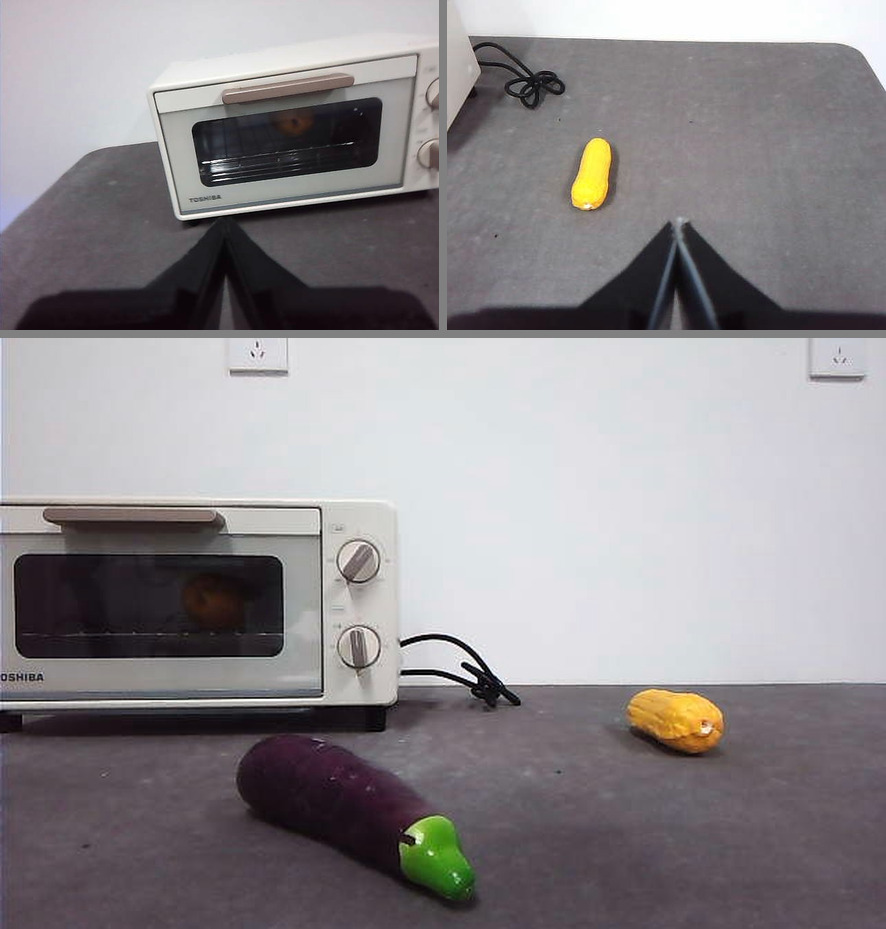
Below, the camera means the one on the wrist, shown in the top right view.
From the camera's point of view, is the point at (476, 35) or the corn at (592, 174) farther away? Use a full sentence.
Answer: Seen from the camera, of the corn at (592, 174) and the point at (476, 35) the further one is the point at (476, 35).
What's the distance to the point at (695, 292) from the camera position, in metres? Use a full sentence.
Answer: In camera coordinates, the point at (695, 292) has a depth of 0.093 metres.
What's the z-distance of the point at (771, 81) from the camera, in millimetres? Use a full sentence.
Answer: From the viewpoint of this photo, the point at (771, 81) is 765 millimetres away.
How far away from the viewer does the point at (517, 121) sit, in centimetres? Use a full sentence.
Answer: The point at (517, 121) is at a depth of 67.1 centimetres.
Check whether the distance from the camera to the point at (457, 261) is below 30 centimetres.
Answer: no
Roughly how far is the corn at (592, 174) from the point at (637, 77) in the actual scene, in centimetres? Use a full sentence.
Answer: A string stretched from the corn at (592, 174) to the point at (637, 77) would measure 29.5 centimetres.
